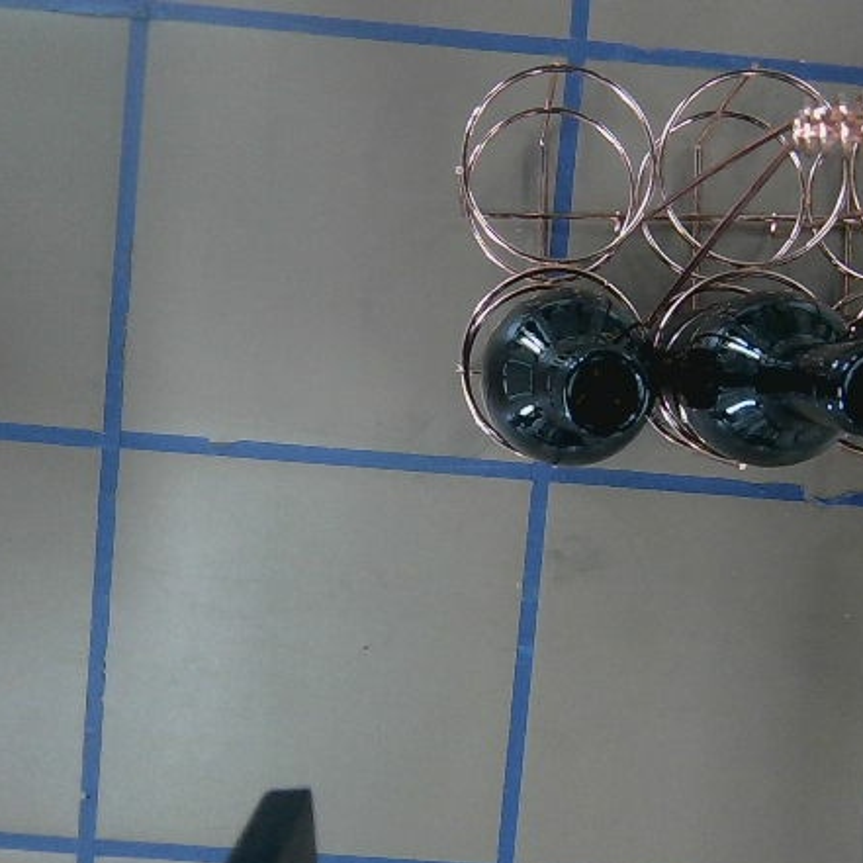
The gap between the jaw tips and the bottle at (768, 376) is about 21 cm.
